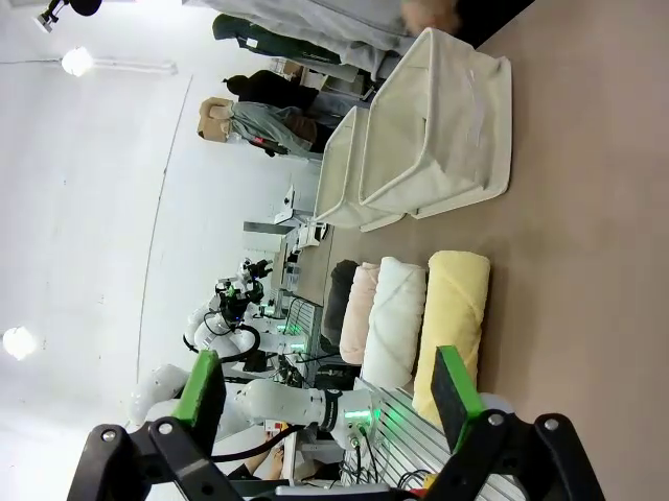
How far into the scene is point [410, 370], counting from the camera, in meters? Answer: Somewhere near 0.610 meters.
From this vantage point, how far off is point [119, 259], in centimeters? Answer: I'd say 435.1 centimeters.
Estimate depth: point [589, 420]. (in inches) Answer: Roughly 10.7 inches from the viewpoint.
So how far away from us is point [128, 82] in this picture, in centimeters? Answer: Approximately 441.5 centimeters.
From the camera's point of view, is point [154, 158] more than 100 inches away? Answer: yes
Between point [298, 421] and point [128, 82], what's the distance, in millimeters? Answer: Just about 5302 millimeters.
